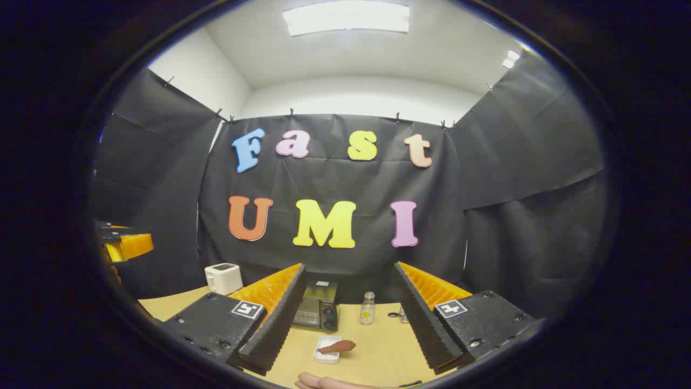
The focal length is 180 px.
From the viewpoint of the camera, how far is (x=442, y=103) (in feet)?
5.061

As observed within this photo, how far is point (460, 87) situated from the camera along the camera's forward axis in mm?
1689

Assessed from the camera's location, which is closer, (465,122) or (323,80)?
(465,122)

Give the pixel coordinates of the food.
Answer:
(337,346)

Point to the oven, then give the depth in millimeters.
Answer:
[318,313], 485 millimeters

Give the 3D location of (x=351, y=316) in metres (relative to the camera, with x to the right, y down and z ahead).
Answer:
(0.020, 0.633, 0.639)

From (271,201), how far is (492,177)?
4.243 feet

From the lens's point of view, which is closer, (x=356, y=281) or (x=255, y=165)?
(x=356, y=281)

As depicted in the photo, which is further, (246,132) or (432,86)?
(432,86)

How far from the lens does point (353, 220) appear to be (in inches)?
38.29

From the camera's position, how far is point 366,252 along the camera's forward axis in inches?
36.24

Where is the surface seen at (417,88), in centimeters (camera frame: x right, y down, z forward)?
(87.3, -155.3, 161.8)

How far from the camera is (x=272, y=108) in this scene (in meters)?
1.513

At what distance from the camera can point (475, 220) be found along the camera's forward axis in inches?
32.11

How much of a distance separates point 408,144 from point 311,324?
1.268 m

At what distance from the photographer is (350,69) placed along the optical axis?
160.9 centimetres

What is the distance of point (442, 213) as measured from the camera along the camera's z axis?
37.57 inches

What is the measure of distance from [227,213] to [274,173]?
434mm

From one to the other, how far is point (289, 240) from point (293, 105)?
4.953 feet
